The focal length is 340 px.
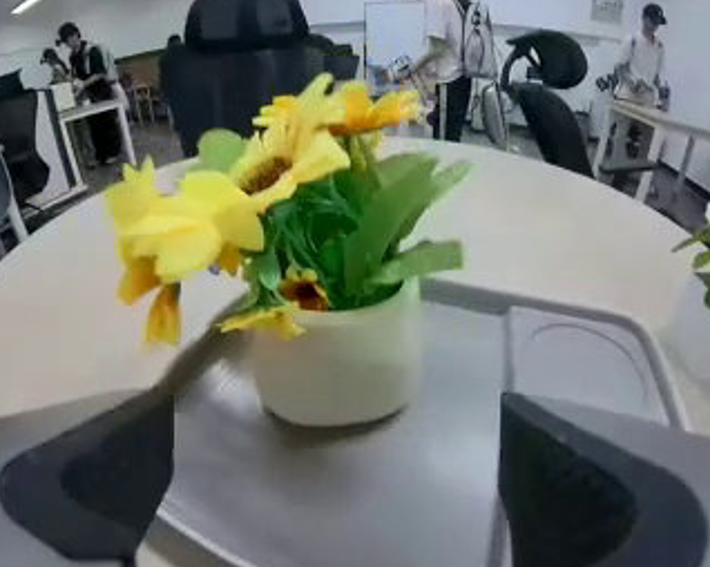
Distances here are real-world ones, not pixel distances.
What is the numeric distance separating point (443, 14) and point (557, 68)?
1154 millimetres

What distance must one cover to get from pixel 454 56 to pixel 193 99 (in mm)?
1442

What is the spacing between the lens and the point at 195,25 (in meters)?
0.712

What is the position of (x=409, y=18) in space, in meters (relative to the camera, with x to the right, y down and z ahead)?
(0.833, -3.680, 3.856)

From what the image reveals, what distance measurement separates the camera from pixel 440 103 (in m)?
1.805

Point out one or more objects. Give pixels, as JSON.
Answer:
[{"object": "tray", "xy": [579, 360]}, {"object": "pot", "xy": [333, 351]}]

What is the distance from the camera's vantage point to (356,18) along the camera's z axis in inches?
158.34

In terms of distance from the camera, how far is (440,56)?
1.581 meters

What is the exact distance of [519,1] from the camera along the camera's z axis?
132.49 inches

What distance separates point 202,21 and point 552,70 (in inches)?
37.93

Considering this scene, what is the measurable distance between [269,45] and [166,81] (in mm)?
321

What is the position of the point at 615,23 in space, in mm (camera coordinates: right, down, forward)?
(3689, -3393, 3175)

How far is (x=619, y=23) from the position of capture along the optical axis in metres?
3.152

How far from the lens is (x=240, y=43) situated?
30.85 inches

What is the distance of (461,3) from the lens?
56.81 inches
